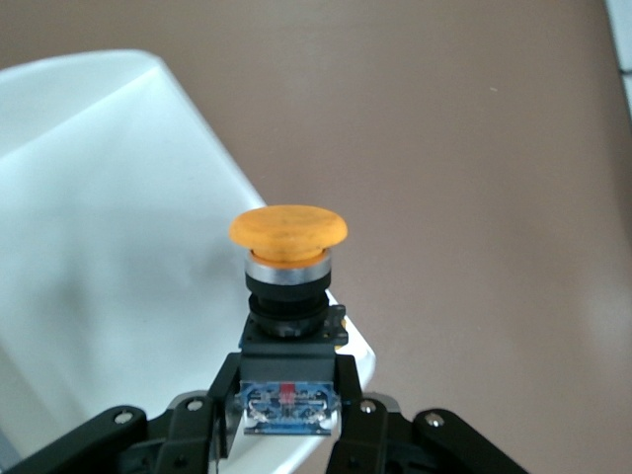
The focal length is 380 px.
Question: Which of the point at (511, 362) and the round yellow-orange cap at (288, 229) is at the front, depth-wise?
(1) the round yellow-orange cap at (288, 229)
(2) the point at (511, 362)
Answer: 1

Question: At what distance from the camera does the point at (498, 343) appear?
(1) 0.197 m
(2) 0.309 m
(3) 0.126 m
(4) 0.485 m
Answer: 4

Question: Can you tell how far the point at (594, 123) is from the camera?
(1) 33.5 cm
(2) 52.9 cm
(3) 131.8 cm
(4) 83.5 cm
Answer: 2

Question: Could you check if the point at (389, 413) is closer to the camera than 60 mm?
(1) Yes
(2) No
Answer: 2

